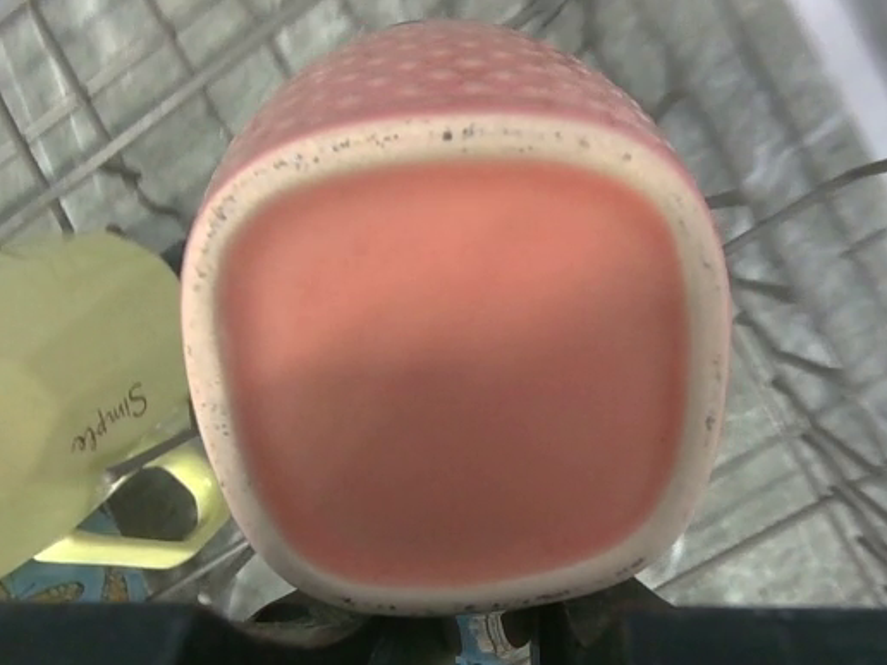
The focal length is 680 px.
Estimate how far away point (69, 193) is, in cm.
27.8
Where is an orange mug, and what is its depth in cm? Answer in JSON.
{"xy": [458, 301], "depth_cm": 7.0}
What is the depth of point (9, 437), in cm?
16.3
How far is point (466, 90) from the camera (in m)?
0.07
